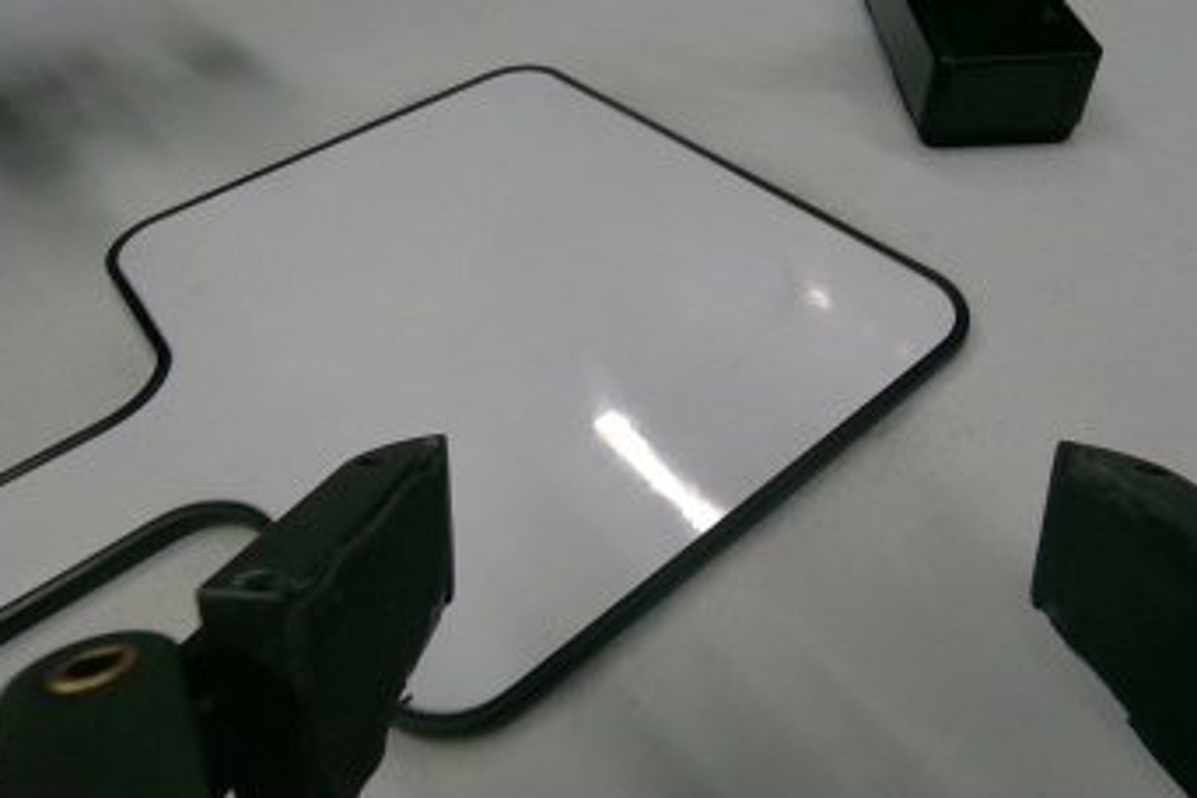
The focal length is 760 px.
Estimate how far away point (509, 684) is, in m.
0.133
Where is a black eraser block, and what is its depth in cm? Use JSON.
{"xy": [995, 61], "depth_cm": 22.0}
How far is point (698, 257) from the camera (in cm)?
20.6
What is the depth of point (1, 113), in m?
0.305
